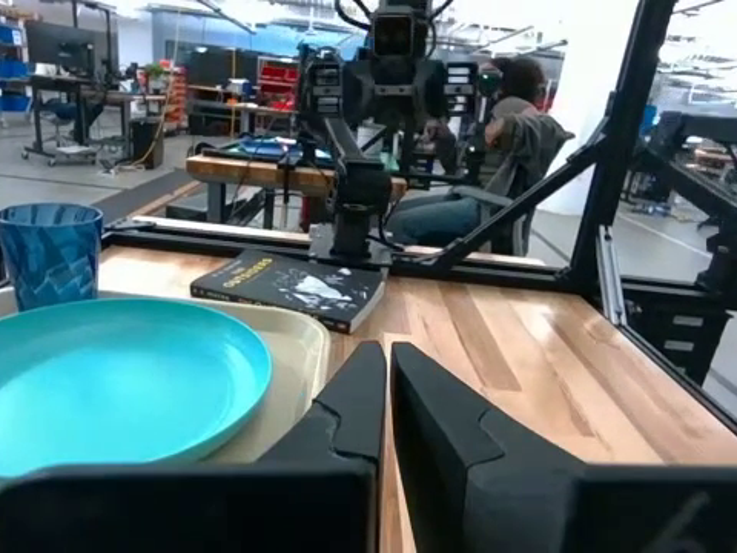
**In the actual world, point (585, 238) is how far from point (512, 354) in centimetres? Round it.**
29 cm

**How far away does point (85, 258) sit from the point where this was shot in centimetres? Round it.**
It's 45 cm away.

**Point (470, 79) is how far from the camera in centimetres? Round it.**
55 cm from the camera.

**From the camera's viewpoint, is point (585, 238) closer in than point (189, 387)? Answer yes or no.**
no

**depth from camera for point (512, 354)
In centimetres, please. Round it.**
It's about 56 cm away.

